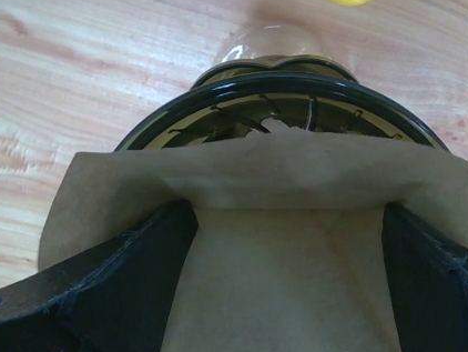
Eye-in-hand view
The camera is 32 cm above the tabletop.
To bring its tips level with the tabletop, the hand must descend 18 cm.
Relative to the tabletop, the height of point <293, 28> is 0 cm.
